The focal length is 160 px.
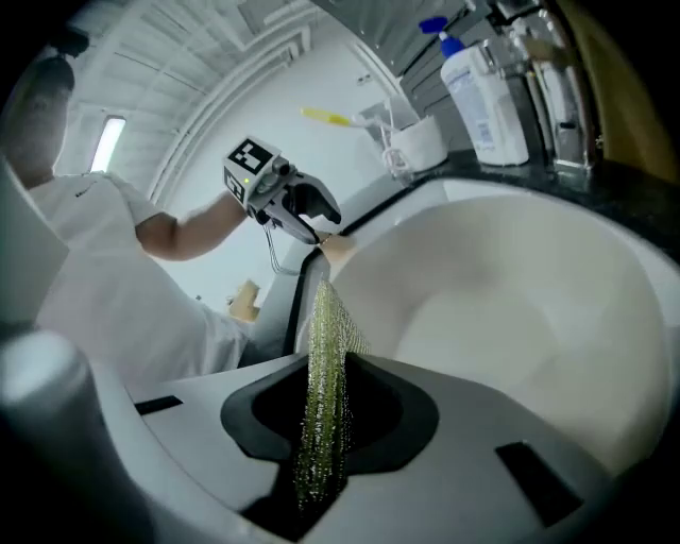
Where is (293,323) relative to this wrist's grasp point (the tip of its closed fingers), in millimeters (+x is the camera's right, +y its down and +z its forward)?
(-43, 7, 70)

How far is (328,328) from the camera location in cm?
9.7

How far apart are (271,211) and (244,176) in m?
0.064

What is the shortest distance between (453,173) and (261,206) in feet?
1.028

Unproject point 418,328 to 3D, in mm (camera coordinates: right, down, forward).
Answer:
(104, 73, 186)

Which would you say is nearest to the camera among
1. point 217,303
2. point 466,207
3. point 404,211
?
point 466,207

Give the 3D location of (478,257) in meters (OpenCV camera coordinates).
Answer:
(0.187, -0.019, 0.171)

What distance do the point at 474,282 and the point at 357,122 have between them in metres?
0.302

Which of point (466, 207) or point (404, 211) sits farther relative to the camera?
point (404, 211)

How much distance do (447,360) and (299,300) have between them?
0.193 meters

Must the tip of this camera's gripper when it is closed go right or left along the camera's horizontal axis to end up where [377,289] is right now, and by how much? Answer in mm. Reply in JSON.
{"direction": "right", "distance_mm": 63}

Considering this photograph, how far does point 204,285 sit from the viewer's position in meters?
1.773

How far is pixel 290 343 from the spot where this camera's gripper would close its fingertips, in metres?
0.064

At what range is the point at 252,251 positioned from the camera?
5.072 feet

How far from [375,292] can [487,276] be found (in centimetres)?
15.0

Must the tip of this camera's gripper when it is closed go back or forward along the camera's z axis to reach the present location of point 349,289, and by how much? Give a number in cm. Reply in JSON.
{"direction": "forward", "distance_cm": 9.6}

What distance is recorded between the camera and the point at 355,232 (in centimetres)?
30.3

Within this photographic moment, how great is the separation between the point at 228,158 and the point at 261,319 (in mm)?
247

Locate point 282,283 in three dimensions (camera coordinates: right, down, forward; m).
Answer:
(-0.102, 0.021, 0.289)

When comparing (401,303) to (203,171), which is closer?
(401,303)

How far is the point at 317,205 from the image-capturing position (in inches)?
11.15

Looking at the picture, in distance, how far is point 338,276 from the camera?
202 mm

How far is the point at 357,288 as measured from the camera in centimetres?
20.7

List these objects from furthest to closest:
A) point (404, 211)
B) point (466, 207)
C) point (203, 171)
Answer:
1. point (203, 171)
2. point (404, 211)
3. point (466, 207)

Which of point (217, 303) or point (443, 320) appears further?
point (217, 303)

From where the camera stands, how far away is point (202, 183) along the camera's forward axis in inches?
47.81

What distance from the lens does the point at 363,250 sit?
21.6 centimetres
